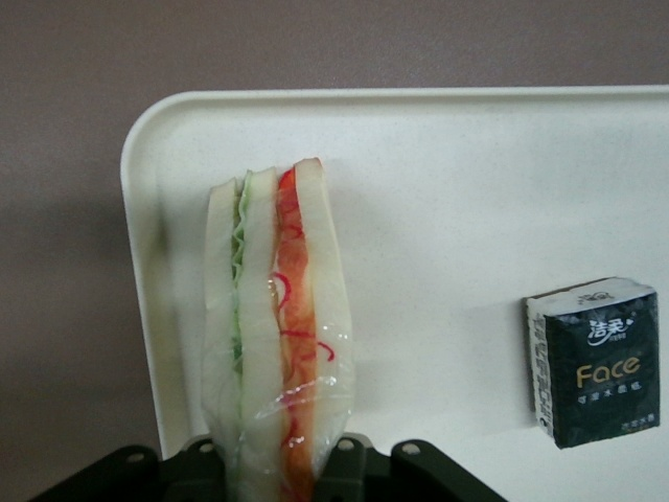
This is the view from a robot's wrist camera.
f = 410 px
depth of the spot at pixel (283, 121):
18.2 cm
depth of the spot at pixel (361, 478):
9.6 cm
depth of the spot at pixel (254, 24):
17.3 cm
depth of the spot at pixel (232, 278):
13.5 cm
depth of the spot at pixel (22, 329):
19.1 cm
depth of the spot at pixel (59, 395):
19.9 cm
